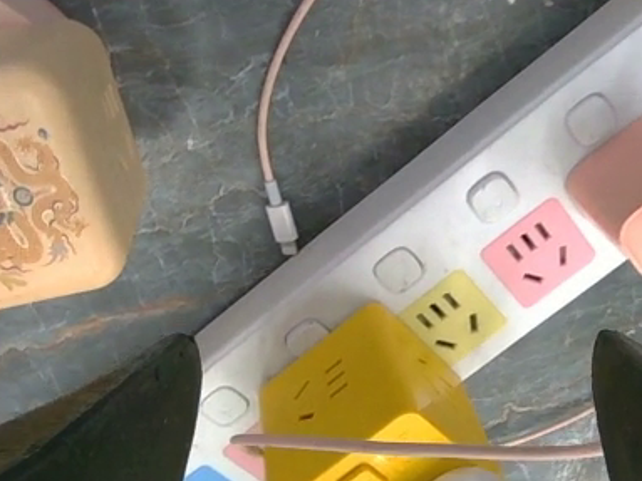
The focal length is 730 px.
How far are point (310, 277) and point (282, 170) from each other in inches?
1.62

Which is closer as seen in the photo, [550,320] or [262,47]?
[262,47]

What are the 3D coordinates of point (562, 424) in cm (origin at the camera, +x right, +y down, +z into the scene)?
(11.7, 8.9, 33.6)

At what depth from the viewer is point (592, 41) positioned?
0.233 meters

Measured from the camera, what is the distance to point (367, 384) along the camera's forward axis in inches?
8.96

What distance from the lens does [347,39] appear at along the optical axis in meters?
0.248

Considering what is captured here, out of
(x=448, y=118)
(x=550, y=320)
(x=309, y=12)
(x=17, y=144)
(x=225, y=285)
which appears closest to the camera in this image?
(x=17, y=144)

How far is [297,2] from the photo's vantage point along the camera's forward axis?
0.241m

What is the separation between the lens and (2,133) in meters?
0.164

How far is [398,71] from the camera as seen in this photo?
254 millimetres

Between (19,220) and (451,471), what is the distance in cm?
13.9

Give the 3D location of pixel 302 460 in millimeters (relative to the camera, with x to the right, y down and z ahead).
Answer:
(-5, 68, 224)

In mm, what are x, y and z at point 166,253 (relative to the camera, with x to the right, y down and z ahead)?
(-56, 5, 278)

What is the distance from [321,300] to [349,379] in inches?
1.36

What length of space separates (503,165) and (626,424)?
0.133 meters

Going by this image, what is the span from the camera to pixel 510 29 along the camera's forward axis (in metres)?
0.251

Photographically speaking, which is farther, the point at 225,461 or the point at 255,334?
the point at 225,461

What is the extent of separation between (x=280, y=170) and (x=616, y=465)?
16.9 cm

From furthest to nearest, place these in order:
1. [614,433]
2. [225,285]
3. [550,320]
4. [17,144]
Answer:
[550,320], [225,285], [17,144], [614,433]

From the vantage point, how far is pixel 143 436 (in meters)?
0.119

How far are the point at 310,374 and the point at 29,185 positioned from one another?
0.390 feet

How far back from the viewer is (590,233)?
0.841 feet

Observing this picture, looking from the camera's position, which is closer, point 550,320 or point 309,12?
point 309,12
